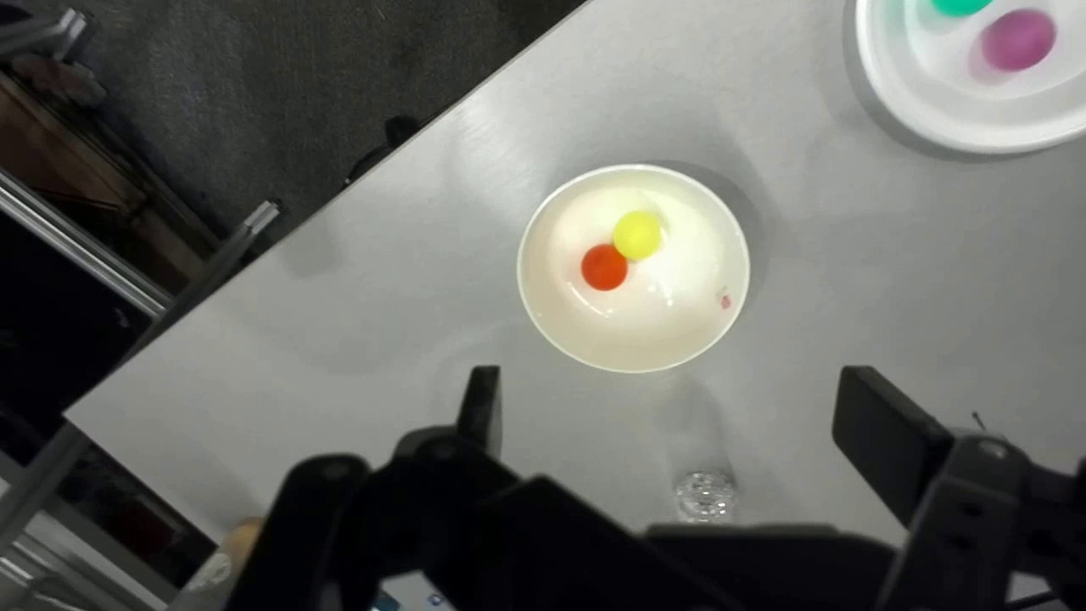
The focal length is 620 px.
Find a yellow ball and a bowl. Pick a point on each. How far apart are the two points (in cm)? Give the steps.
Yellow ball: at (637, 235), depth ≈ 48.7 cm
Bowl: at (623, 346), depth ≈ 53.3 cm
Offset across the image ≈ 9.0 cm
Depth offset = 53.3 − 48.7 = 4.6 cm
Total distance = √(offset across the image² + depth offset²) = √(9.0² + 4.6²) = 10.1 cm
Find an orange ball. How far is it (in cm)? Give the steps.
Position in the image: (604, 268)
Edge pixels: (587, 251), (620, 284)
Span in pixels = √((620 − 587)² + (284 − 251)²) = 47 px
Actual span ≈ 3.9 cm
Depth = focal length × actual span ÷ span in pixels = 620 × 3.9 ÷ 47 = 51.4 cm
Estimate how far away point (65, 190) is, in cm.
134.3
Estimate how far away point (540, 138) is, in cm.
51.0
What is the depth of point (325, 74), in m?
1.25
